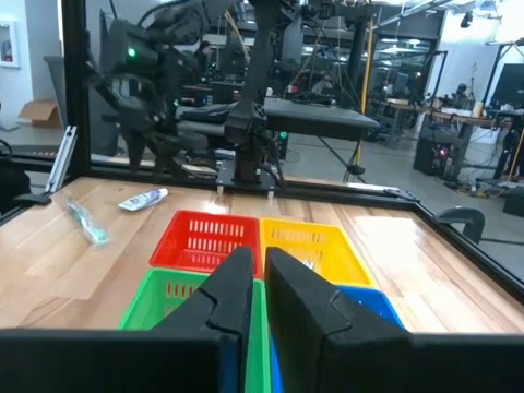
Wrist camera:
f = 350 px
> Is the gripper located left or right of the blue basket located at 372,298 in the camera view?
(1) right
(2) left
(2)
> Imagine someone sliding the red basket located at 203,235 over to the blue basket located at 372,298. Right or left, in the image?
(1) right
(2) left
(1)
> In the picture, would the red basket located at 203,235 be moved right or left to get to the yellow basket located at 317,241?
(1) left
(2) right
(2)
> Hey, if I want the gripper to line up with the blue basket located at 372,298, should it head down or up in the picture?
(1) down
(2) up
(1)
